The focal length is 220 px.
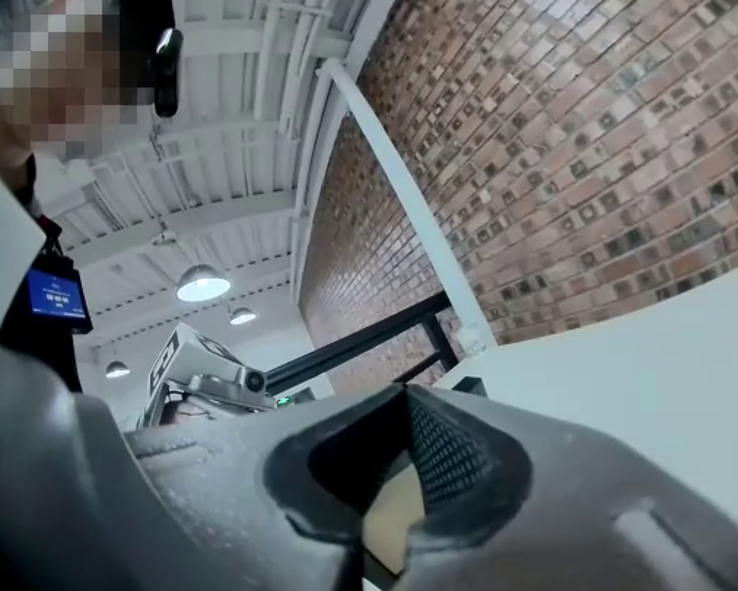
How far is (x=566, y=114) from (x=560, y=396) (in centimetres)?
71.0

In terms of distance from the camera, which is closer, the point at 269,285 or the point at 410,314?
the point at 410,314

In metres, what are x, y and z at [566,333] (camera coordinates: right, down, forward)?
(0.421, 0.093, 0.361)

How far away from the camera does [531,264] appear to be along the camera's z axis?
60.8 cm

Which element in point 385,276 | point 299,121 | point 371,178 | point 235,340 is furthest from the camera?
point 235,340

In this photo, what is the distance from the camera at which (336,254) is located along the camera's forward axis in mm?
2132

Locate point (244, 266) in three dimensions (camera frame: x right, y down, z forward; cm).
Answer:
(-230.6, -49.9, 387.5)

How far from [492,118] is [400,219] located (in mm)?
684

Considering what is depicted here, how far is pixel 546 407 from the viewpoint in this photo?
22.6 centimetres

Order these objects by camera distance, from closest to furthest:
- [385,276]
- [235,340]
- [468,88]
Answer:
[468,88], [385,276], [235,340]

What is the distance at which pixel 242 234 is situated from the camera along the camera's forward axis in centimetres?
301.1

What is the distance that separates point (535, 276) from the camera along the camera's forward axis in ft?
1.998

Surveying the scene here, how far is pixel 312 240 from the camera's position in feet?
8.874

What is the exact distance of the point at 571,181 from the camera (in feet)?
1.349

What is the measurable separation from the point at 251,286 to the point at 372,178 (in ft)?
13.245

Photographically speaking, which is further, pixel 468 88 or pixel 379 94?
pixel 379 94

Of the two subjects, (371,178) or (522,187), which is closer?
(522,187)

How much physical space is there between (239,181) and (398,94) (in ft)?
6.785

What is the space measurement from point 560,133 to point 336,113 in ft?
5.093

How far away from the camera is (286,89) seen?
1113 millimetres

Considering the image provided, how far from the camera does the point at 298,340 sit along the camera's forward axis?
15.657ft

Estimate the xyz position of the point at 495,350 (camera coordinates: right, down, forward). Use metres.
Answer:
(0.330, 0.155, 0.522)

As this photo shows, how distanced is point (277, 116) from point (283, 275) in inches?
138.48
